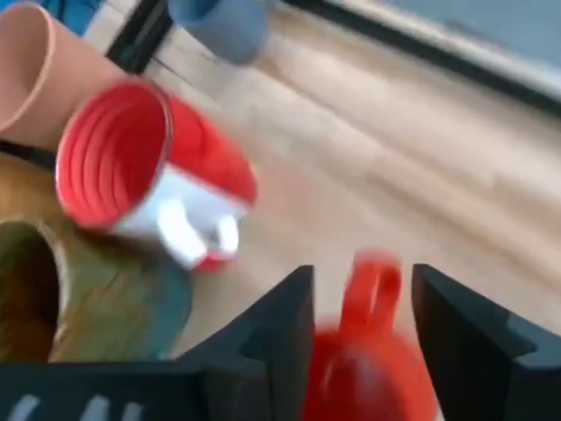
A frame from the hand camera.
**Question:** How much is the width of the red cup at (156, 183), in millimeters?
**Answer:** ~79 millimeters

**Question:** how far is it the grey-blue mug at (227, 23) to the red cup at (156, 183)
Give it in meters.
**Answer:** ~0.329 meters

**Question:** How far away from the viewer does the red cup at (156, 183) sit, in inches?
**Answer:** ~7.5 inches

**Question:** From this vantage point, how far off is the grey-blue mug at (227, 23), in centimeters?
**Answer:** ~44.4 centimeters

